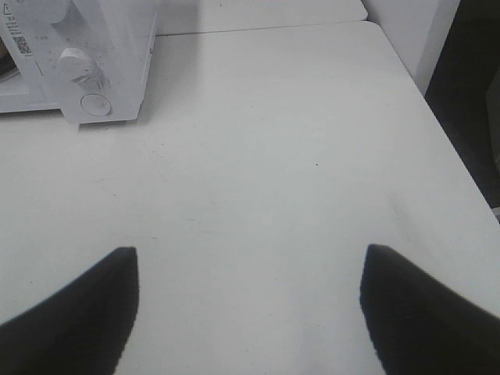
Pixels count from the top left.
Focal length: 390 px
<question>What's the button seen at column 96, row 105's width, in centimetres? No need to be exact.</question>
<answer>4 centimetres.</answer>
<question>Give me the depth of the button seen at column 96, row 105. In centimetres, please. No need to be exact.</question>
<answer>50 centimetres.</answer>
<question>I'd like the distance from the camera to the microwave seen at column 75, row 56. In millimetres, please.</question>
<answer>434 millimetres.</answer>
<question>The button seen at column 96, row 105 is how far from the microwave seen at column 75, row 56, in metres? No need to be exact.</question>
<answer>0.08 metres.</answer>
